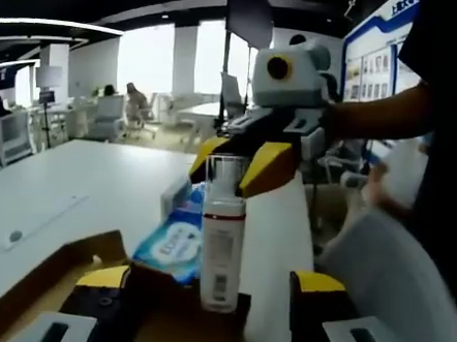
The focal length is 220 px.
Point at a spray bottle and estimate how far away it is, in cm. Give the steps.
Location: (224, 209)
Endpoints: (203, 233), (243, 234)
Span in pixels = sqrt((243 - 203)^2 + (234 - 233)^2) = 40 px
Actual span: about 2.6 cm
Distance from the camera = focal length * actual span / span in pixels = 220 * 2.6 / 40 = 14.3 cm
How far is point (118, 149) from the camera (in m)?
0.936
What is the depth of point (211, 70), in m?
4.252
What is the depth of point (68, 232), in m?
0.387
